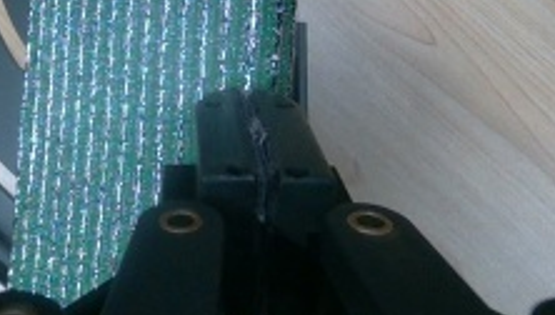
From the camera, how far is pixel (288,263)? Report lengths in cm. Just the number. 8.2
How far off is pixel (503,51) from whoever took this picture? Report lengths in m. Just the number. 0.235
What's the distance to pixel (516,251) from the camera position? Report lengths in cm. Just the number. 22.3
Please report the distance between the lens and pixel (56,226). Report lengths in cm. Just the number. 16.1
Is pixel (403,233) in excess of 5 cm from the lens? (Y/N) Y.
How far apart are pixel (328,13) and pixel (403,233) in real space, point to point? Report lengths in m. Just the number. 0.175
